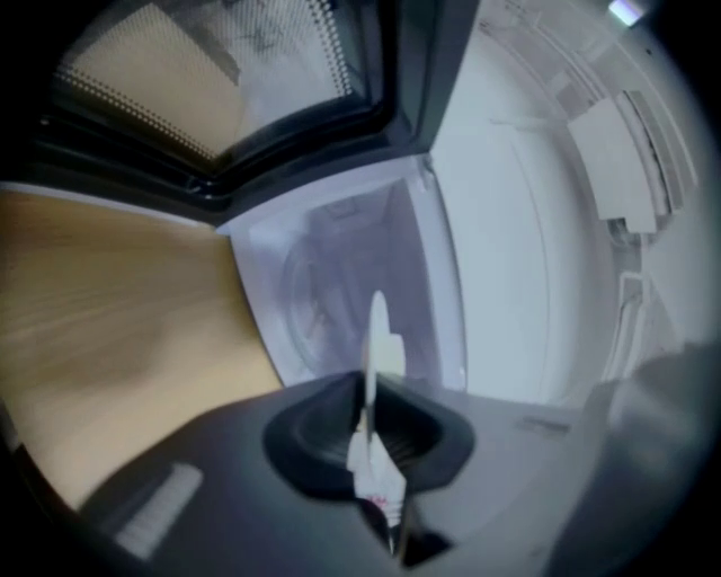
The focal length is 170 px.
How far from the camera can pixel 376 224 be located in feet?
1.283

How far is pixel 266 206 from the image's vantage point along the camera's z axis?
15.0 cm

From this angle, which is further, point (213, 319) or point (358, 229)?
point (358, 229)

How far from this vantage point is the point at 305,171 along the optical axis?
12.5 cm

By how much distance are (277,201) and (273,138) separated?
6.4 centimetres

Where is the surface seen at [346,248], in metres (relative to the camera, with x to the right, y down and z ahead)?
(-0.041, -0.096, 0.415)

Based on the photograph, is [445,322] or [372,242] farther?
[372,242]

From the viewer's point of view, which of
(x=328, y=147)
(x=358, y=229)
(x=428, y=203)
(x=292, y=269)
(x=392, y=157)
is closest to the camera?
(x=328, y=147)

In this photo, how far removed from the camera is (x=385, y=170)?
5.60 inches

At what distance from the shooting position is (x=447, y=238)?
15.3 cm

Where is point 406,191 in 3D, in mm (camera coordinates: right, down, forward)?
(43, -96, 154)

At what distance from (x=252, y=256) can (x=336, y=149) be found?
0.460 feet

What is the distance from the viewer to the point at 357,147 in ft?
0.361

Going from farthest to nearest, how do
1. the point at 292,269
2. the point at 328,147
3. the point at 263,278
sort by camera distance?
the point at 292,269 → the point at 263,278 → the point at 328,147

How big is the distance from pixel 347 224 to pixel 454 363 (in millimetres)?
338

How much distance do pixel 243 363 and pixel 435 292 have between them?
226mm

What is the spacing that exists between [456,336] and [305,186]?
218 mm

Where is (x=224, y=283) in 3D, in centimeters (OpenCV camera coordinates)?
(-15.8, -0.4, 16.3)

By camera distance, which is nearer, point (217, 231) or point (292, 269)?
point (217, 231)

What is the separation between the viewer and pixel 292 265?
0.231m

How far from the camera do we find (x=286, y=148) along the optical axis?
0.098 meters

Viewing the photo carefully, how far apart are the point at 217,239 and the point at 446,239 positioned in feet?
0.829

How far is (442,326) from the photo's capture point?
168 mm
